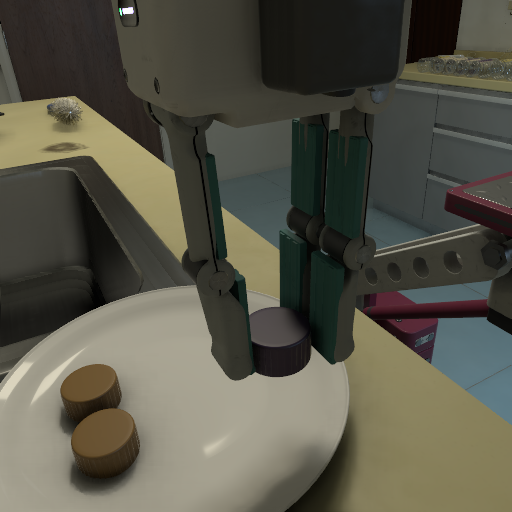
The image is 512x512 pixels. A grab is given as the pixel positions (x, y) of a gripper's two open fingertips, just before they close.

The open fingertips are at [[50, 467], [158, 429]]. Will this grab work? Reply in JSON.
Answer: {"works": true}

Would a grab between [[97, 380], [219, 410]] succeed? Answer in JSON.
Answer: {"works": false, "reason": "misses"}

